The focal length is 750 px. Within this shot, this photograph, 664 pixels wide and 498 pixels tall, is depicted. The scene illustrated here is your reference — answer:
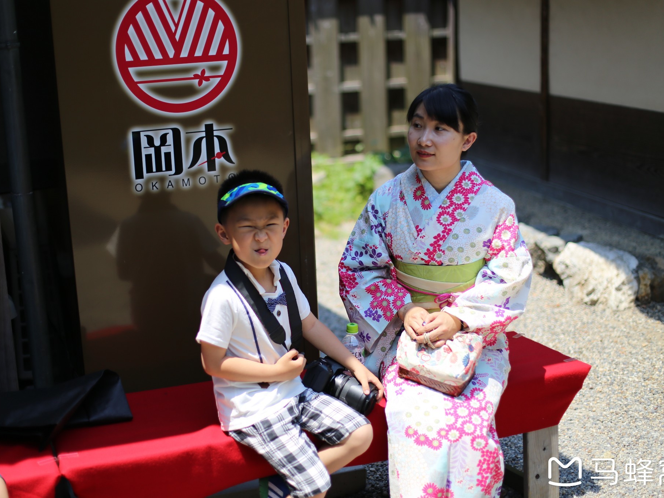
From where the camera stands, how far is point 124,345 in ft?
10.3

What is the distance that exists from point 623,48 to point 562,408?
3608 mm

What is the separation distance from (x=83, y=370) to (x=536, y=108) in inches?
204

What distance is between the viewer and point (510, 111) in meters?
7.45

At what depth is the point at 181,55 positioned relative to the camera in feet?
9.84

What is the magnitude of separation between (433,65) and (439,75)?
0.15m

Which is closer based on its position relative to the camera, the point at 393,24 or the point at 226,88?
the point at 226,88

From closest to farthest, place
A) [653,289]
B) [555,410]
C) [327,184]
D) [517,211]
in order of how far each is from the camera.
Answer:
[555,410]
[653,289]
[517,211]
[327,184]

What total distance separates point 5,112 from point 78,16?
0.46 meters

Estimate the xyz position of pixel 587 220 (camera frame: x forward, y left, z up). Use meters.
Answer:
(6.00, -2.04, 0.23)

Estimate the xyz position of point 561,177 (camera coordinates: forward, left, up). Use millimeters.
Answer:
(6705, -2044, 640)

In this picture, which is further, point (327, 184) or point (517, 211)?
point (327, 184)

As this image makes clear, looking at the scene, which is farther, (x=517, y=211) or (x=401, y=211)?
(x=517, y=211)

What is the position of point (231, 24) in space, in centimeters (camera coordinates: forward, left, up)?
(306, 41, 92)

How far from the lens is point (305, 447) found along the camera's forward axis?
2495 mm

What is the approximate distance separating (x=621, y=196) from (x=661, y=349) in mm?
1816

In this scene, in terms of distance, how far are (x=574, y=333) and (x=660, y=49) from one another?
2.07 metres

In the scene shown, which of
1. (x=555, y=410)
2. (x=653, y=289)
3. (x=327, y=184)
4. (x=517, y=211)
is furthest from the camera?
(x=327, y=184)

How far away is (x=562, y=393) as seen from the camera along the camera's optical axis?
116 inches

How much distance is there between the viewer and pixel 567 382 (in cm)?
294

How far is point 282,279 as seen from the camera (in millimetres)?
2745

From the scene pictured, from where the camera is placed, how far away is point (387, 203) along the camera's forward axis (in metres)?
3.04

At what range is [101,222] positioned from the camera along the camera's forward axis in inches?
118
